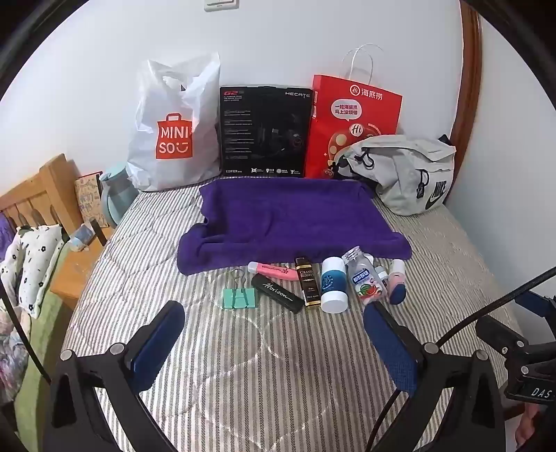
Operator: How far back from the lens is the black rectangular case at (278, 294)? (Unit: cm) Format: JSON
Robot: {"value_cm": 28.0}
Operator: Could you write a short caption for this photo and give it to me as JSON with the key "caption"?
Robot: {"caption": "Robot grippers reach toward a striped table with small items, a purple cloth and shopping bags"}
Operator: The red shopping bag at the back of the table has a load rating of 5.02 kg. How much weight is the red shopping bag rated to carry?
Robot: The red shopping bag is rated to carry 5.02 kg.
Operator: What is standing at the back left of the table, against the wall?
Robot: It is a white plastic bag with a red-orange logo printed on it.
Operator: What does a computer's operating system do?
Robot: It manages the computer's hardware and lets other programs run on it.
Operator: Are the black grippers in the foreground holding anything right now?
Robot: No, the grippers are open and not holding or touching anything.
